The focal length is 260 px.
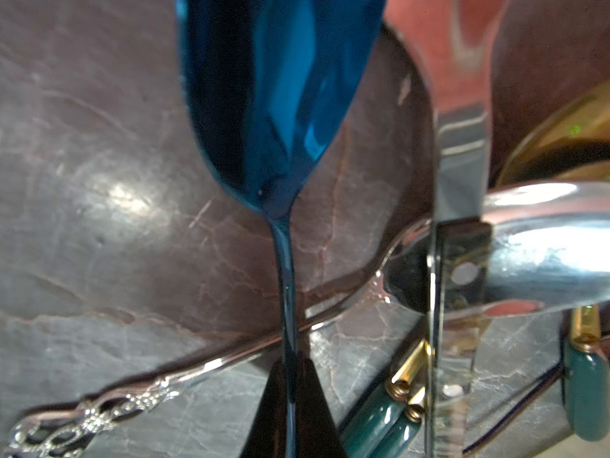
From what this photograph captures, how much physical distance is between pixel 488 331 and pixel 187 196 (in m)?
0.121

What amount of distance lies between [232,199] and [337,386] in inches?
3.35

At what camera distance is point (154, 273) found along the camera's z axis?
0.070 meters

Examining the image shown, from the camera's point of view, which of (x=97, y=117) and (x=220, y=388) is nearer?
(x=97, y=117)

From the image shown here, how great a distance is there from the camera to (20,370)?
0.076 metres

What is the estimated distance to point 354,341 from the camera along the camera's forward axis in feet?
0.315

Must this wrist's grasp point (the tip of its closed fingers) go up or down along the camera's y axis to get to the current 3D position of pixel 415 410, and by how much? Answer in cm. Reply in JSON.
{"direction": "down", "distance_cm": 1.9}

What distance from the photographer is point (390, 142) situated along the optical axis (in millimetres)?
67

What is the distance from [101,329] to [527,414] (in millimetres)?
204

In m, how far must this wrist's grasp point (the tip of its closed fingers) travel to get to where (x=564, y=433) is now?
0.179

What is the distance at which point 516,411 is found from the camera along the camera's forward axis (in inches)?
5.10

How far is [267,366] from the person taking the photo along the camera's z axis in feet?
0.308

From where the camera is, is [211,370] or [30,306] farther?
[211,370]

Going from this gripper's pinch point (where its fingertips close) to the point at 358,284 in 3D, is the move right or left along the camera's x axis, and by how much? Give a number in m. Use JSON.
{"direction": "right", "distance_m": 0.022}

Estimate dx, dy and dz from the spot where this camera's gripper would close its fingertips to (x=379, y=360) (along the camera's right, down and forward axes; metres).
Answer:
(0.034, -0.001, 0.008)

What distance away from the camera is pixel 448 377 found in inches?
3.38

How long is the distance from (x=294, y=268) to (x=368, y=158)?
0.118 feet

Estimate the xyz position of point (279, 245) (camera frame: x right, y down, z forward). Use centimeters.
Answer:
(-0.7, 0.4, 7.3)

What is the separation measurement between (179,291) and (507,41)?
10.3 cm

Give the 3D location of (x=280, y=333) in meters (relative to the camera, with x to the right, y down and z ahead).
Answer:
(-0.008, 0.033, 0.087)

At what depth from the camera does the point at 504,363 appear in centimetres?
11.9

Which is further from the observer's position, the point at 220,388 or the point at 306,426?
the point at 220,388

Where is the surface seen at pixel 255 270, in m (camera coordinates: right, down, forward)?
(-0.015, 0.011, 0.075)

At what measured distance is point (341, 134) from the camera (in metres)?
0.064

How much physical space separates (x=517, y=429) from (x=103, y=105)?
0.754 ft
